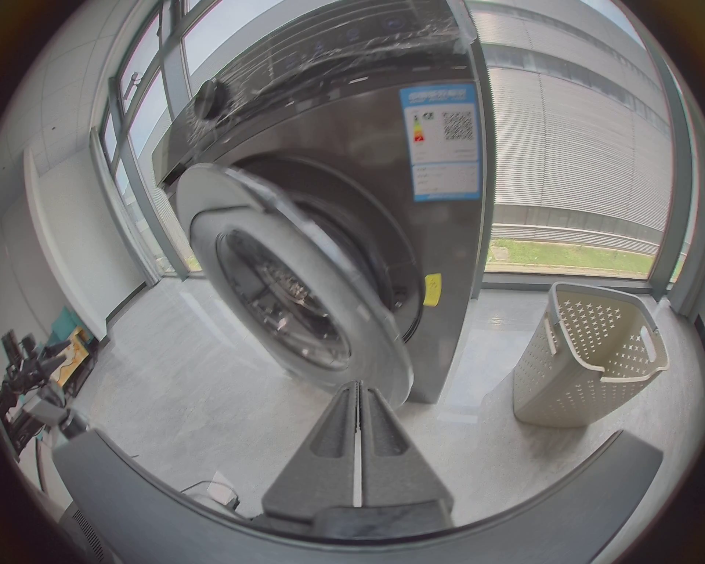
<question>How much more distant than the spot at (425, 291) is the spot at (233, 385)?</question>
<answer>about 0.448 m</answer>
<question>Range to the spot at (384, 239)?</question>
<answer>about 0.227 m</answer>
<question>Which object, the spot at (477, 306) or the spot at (291, 386), has more distance to the camera?</question>
<answer>the spot at (477, 306)</answer>
<question>From where the camera is, is the spot at (372, 213) the more distant one compared to the spot at (513, 250)?</question>
<answer>no</answer>
<question>Say how far the spot at (233, 385) is from the spot at (425, 291).</question>
<answer>about 0.888 m</answer>
<question>I'm wondering how far the spot at (477, 306) is from the spot at (384, 239).</question>
<answer>about 0.780 m</answer>
<question>Find the distance between the spot at (372, 213) and the spot at (291, 386).</question>
<answer>about 0.710 m</answer>
